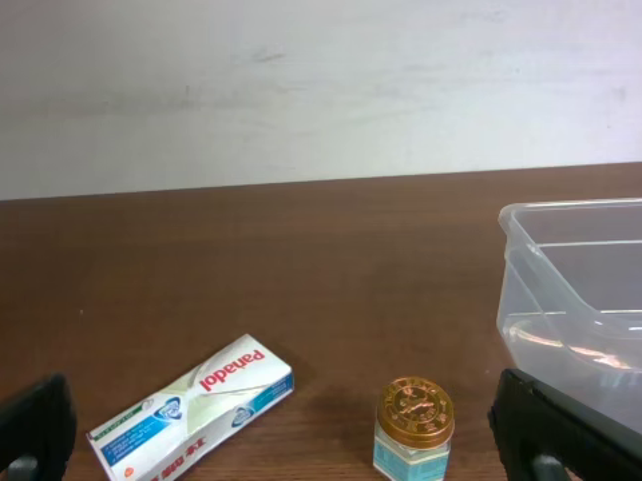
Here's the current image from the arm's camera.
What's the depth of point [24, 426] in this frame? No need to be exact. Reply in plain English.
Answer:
Point [24, 426] sits 3 inches from the camera.
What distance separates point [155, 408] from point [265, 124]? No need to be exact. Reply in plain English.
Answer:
The distance from point [155, 408] to point [265, 124] is 17 inches.
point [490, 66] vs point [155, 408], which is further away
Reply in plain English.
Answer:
Depth comparison of point [490, 66] and point [155, 408]: the farther is point [490, 66].
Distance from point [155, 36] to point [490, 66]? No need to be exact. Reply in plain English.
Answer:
The direct distance between point [490, 66] and point [155, 36] works out to 17 inches.
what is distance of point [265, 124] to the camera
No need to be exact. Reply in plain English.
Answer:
The estimated depth of point [265, 124] from the camera is 23 inches.
